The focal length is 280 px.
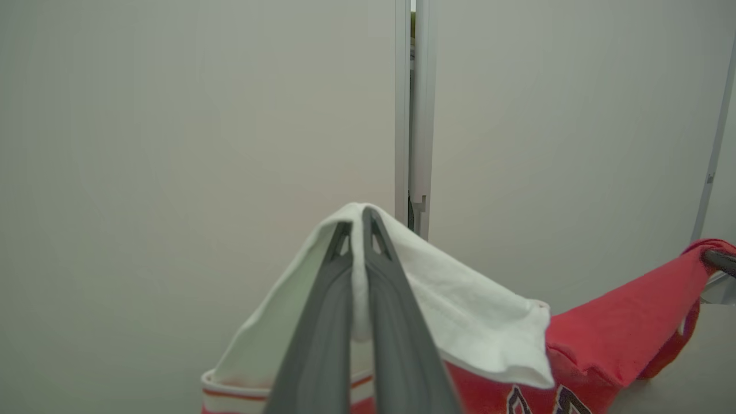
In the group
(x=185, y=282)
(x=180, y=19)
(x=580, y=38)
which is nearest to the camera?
(x=180, y=19)

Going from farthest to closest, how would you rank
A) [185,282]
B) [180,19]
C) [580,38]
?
[580,38], [185,282], [180,19]

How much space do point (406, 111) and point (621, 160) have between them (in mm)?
615

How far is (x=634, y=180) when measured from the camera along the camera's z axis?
28.09 inches

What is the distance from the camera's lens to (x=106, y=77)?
0.352 metres

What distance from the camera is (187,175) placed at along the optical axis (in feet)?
1.346

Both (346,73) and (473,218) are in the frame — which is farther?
(473,218)

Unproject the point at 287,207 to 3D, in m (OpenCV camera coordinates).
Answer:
(-0.139, -0.017, 0.467)

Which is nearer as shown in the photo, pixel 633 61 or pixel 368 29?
pixel 368 29

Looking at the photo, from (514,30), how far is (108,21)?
0.661 metres

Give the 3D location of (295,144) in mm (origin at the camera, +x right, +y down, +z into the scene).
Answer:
(-120, -120, 449)

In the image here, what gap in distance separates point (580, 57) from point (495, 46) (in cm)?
22.5

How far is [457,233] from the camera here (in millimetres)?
594

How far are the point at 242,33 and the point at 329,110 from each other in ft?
0.534

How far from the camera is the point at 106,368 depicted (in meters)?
0.430

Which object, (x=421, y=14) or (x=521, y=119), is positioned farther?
(x=521, y=119)

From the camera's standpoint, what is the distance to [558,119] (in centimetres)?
59.5

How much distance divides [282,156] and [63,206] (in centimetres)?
31.9

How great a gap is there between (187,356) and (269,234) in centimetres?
26.4

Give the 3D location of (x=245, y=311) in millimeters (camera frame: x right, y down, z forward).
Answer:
(-219, 167, 482)

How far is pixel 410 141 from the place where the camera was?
1.730 feet

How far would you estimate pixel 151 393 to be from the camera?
0.461 metres

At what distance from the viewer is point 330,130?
460mm
